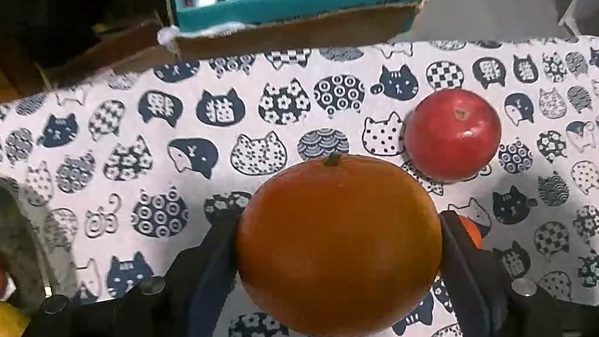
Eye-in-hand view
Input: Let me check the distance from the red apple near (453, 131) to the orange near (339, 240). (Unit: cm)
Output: 17.9 cm
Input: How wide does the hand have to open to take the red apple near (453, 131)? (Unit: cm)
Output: 7.3 cm
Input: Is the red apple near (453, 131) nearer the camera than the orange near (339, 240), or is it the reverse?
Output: the orange
